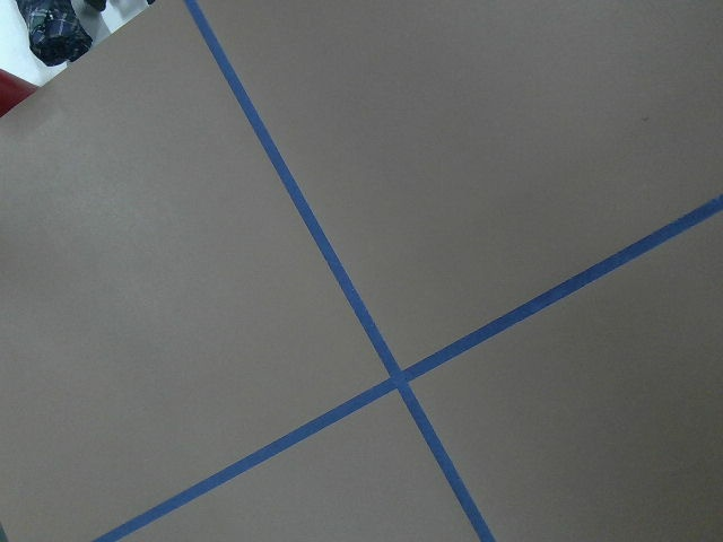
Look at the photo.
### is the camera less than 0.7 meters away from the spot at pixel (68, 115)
yes

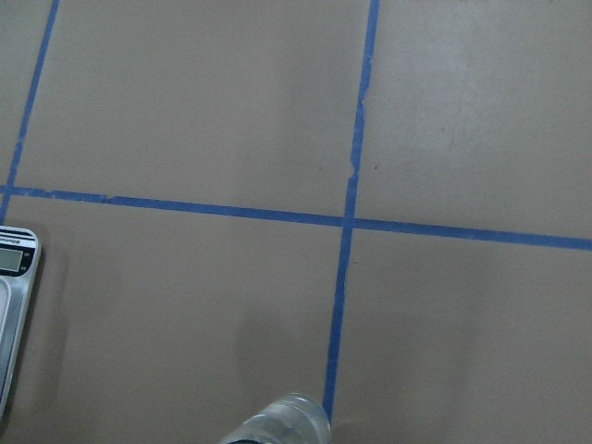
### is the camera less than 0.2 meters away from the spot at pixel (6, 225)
no

